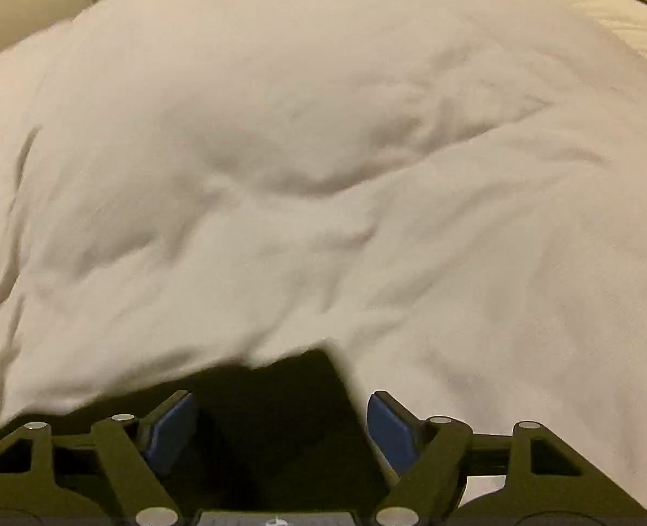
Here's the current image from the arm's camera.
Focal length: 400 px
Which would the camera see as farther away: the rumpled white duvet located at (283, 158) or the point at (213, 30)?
The point at (213, 30).

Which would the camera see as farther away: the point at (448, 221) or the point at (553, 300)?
The point at (448, 221).

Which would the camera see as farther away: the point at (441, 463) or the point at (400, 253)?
The point at (400, 253).

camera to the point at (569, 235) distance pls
9.1 inches.

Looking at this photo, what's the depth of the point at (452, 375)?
8.8 inches.

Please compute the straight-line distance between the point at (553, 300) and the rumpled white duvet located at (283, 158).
8.9 inches.

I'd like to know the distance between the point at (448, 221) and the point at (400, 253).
1.7 inches.

